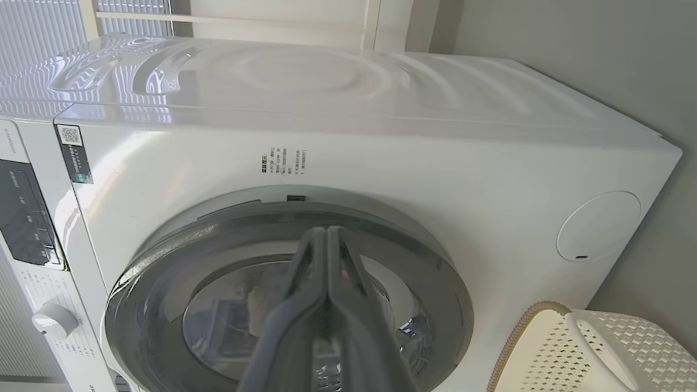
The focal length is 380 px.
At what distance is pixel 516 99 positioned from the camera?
0.510 metres

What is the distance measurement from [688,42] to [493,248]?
32.0cm

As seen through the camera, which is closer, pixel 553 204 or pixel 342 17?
pixel 553 204

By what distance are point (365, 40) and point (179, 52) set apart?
59.6cm

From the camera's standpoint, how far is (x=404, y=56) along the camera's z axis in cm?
64.2

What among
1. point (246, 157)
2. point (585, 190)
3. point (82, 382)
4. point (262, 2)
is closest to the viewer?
point (246, 157)

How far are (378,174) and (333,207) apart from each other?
0.198 feet

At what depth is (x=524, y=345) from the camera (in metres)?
0.550

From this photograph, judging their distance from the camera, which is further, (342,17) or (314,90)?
(342,17)

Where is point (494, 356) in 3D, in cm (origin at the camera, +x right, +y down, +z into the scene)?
(22.0, 24.3, 59.7)

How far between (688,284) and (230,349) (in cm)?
57.7

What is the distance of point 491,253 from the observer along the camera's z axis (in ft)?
1.553

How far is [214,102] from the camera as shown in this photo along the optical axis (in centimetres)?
39.0

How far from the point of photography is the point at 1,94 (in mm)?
359

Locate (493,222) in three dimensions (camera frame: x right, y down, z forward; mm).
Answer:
(164, 30, 446)

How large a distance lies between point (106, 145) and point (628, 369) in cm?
54.5

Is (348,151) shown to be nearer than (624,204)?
Yes

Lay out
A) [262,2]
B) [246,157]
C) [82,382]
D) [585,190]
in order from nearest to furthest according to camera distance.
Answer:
[246,157], [585,190], [82,382], [262,2]

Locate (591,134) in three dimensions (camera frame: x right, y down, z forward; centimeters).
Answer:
(26.8, -6.8, 43.1)

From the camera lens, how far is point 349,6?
98.4 centimetres

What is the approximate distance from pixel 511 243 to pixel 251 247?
0.999 ft

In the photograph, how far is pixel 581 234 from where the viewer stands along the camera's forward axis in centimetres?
47.2

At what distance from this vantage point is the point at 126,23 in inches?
36.40
